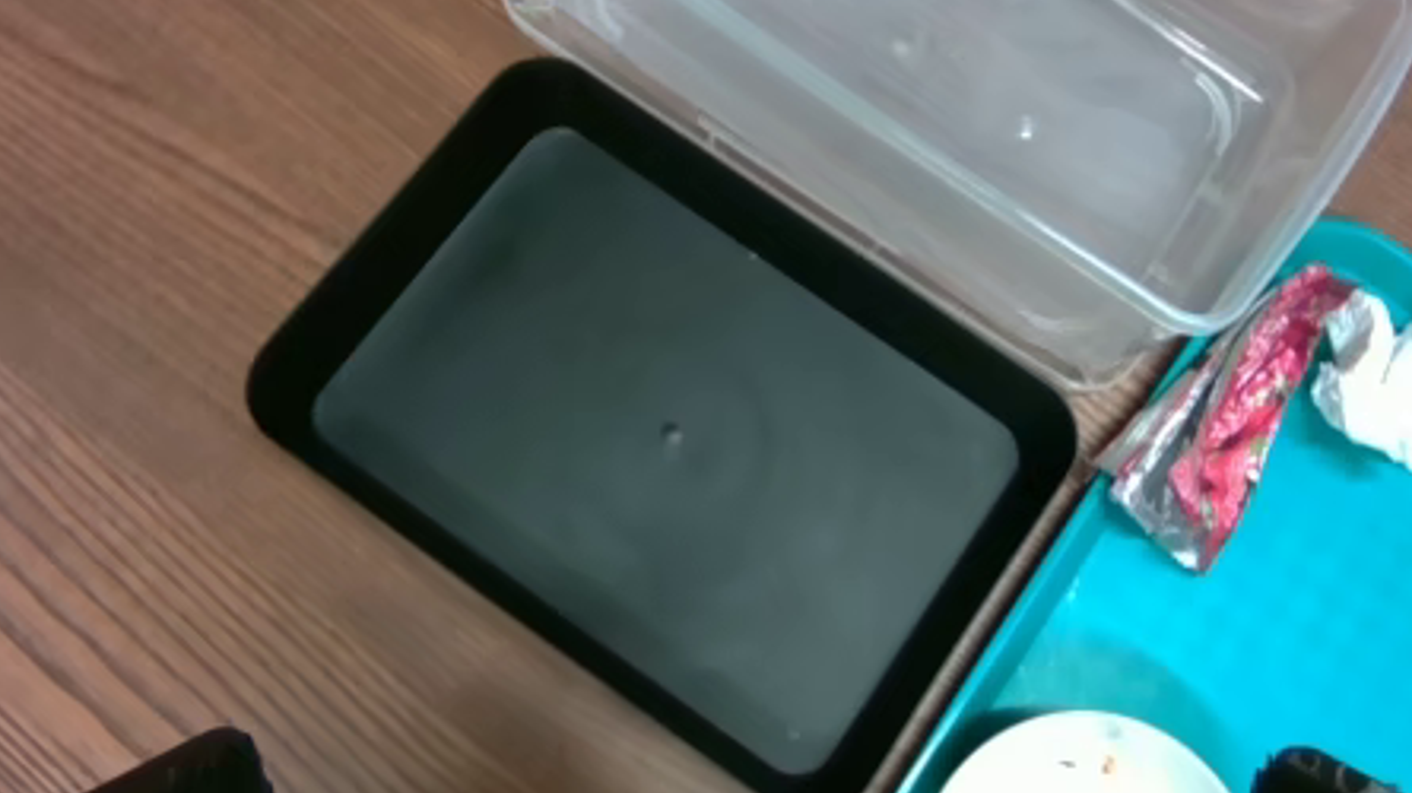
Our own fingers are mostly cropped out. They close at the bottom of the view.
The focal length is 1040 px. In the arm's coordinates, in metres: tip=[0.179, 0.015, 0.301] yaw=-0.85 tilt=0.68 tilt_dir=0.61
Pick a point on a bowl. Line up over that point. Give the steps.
Bowl: pixel (1083, 769)
Where the gripper would land: (688, 688)
Error right in the picture ≈ 0.147 m
Error up in the picture ≈ -0.028 m
Picture right, in the arm's axes = (cos(yaw), sin(yaw)) = (cos(-0.85), sin(-0.85)) = (0.660, -0.751)
Picture up, in the arm's axes = (-sin(yaw), cos(yaw)) = (0.751, 0.660)
Move = error right × picture right + error up × picture up = 0.147 × (0.660, -0.751) + (-0.028) × (0.751, 0.660) = (0.076, -0.129) m
Goal = tip + move = (0.179, 0.015) + (0.076, -0.129) = (0.255, -0.114) m
Length of the move = √(0.076² + (-0.129)²) = 0.150 m
Lined up before moving (within 0.02 m)? 0.150 ≥ 0.02, so no
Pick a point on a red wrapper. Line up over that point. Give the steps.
Red wrapper: pixel (1188, 455)
Where the gripper would land: (688, 688)
Error right in the picture ≈ 0.192 m
Error up in the picture ≈ 0.091 m
Picture right, in the arm's axes = (cos(yaw), sin(yaw)) = (cos(-0.85), sin(-0.85)) = (0.660, -0.751)
Picture up, in the arm's axes = (-sin(yaw), cos(yaw)) = (0.751, 0.660)
Move = error right × picture right + error up × picture up = 0.192 × (0.660, -0.751) + 0.091 × (0.751, 0.660) = (0.195, -0.084) m
Goal = tip + move = (0.179, 0.015) + (0.195, -0.084) = (0.374, -0.069) m
Length of the move = √(0.195² + (-0.084)²) = 0.212 m
Lined up before moving (within 0.02 m)? 0.212 ≥ 0.02, so no
